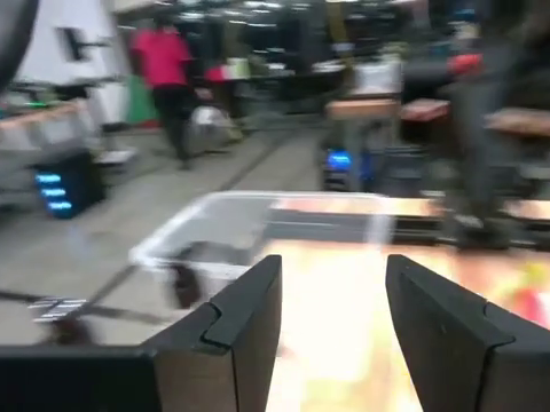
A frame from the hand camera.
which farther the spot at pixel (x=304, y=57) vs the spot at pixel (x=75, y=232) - The spot at pixel (x=304, y=57).
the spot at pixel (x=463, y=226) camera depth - 58 centimeters.
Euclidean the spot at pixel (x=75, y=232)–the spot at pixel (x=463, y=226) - 308 centimeters.
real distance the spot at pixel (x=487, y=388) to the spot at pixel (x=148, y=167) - 457 centimeters.
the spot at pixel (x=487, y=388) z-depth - 6 centimeters.
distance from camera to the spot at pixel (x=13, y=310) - 218 centimeters.
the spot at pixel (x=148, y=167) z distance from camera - 436 centimeters.
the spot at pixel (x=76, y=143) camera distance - 341 centimeters.
